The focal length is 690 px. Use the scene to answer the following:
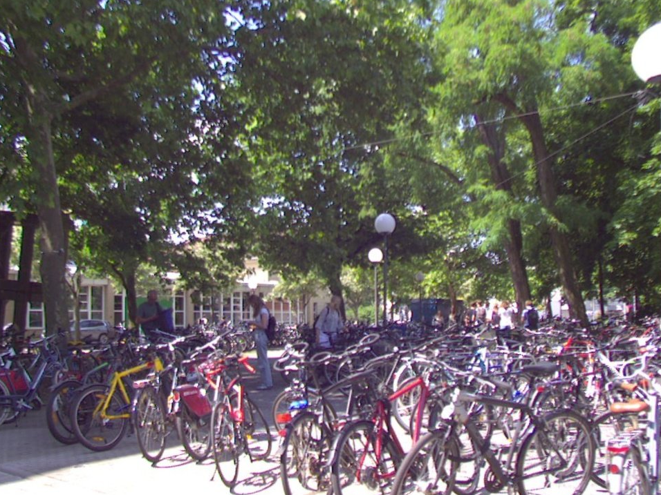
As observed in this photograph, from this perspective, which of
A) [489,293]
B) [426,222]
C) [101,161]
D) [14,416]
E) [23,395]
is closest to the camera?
[14,416]

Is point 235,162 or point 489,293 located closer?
point 235,162

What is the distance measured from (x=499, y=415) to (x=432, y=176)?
76.9ft

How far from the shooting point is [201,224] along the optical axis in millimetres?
18665

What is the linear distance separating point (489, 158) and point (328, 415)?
21.5 meters

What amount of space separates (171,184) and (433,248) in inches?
787

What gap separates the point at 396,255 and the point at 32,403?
104 feet

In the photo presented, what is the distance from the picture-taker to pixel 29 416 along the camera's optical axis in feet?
27.6

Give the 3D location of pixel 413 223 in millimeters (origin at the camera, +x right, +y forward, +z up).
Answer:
(4862, 40819, 1359)

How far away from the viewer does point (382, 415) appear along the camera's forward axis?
370 inches

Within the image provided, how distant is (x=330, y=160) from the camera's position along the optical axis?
14742 mm

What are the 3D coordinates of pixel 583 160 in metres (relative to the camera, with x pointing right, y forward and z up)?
(10.39, 29.01, 3.44)

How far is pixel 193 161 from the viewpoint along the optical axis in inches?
762

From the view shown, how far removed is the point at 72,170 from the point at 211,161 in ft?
19.5

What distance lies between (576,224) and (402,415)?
16.1 meters

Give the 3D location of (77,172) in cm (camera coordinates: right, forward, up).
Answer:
(-779, 2123, 223)

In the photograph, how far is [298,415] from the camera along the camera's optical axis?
9587mm

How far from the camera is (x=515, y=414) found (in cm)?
661

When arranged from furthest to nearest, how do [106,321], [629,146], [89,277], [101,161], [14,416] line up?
[106,321], [89,277], [629,146], [101,161], [14,416]

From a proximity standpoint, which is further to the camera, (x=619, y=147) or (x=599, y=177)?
(x=599, y=177)

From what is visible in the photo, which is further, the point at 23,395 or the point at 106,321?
the point at 106,321

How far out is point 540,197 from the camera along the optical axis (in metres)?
27.7

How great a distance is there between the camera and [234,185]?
60.3ft
